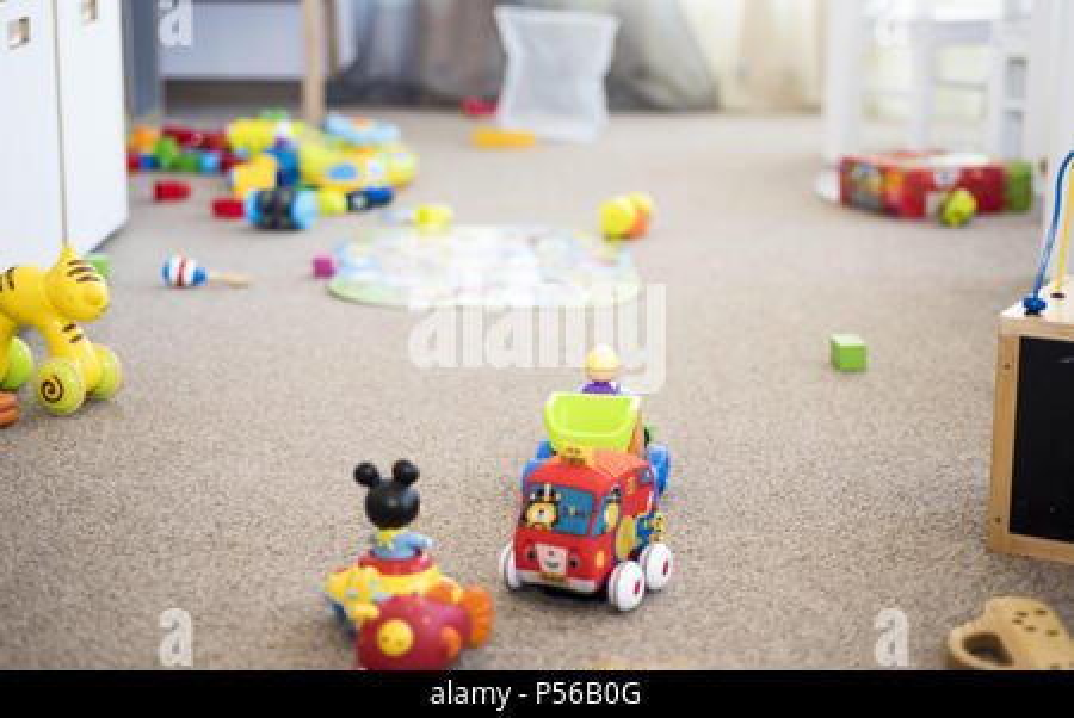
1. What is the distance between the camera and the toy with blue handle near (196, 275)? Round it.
348 centimetres
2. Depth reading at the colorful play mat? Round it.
362 centimetres
